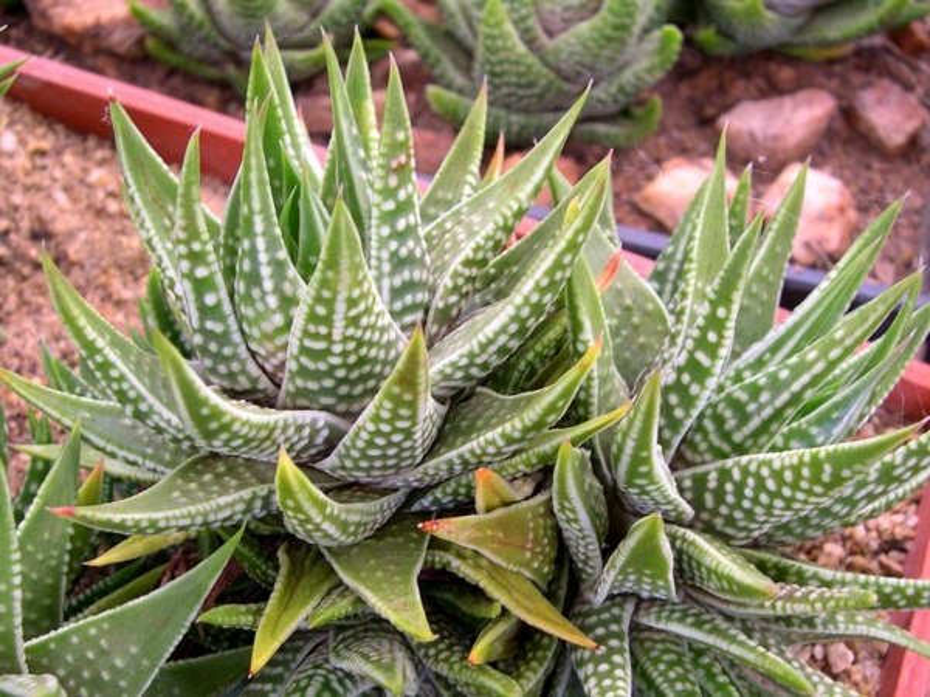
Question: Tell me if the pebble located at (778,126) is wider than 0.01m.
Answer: Yes

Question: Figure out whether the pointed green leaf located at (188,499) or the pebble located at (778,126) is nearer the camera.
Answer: pointed green leaf

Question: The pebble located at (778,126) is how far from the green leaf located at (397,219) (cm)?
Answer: 35.3

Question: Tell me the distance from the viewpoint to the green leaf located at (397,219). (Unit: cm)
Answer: 36.6

